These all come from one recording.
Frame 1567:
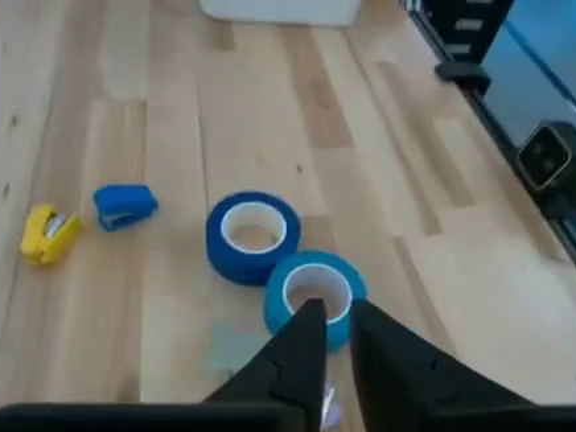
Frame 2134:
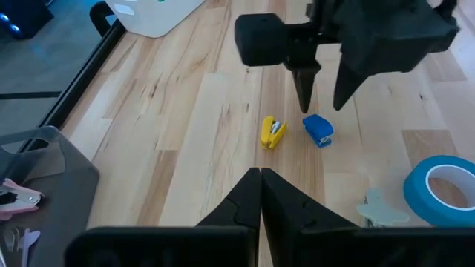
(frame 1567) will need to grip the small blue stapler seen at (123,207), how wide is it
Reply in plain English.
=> 38mm wide.
